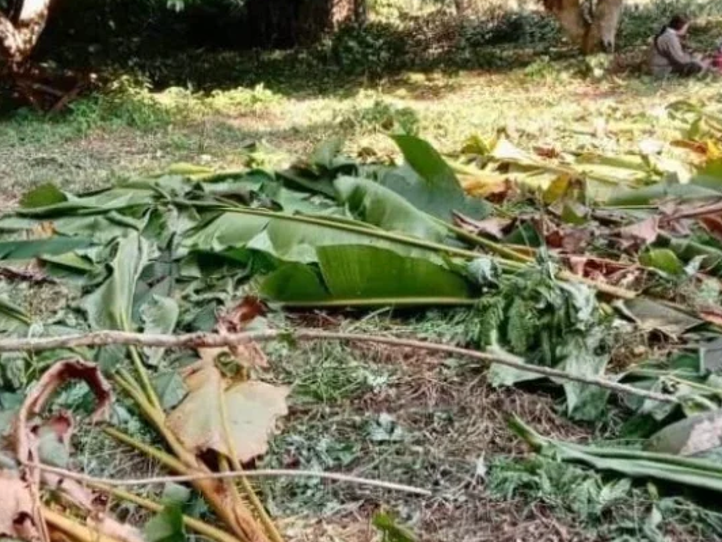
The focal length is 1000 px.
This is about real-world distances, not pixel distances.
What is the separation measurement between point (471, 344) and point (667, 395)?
53 centimetres

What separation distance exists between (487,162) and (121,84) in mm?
6528

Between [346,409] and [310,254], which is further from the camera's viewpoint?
[310,254]

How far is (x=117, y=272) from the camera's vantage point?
276cm

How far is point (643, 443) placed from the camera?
1929 millimetres

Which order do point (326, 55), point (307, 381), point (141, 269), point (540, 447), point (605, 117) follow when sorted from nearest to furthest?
point (540, 447) < point (307, 381) < point (141, 269) < point (605, 117) < point (326, 55)

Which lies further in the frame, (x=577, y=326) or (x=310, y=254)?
(x=310, y=254)

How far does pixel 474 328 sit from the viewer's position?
2406 millimetres

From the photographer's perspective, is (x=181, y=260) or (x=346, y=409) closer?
(x=346, y=409)

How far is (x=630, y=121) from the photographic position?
16.3 feet

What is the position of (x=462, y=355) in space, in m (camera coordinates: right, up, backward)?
(0.23, -0.19, -2.24)

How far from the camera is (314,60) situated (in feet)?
36.1

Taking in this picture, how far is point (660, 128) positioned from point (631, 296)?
7.55 feet

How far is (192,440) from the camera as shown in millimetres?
1963

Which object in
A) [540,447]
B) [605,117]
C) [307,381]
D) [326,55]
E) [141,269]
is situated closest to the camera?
[540,447]

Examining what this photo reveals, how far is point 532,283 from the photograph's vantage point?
2.31 metres

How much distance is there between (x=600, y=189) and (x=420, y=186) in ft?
2.13

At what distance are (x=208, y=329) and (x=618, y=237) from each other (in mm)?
1193

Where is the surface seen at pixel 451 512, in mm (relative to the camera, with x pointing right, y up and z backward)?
(164, -436, -1842)

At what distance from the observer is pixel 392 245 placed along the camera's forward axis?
8.95 feet

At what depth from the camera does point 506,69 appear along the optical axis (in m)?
9.55

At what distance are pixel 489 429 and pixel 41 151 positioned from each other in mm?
4781

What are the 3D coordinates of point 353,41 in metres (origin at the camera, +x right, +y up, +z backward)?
(-0.08, 2.53, -10.89)
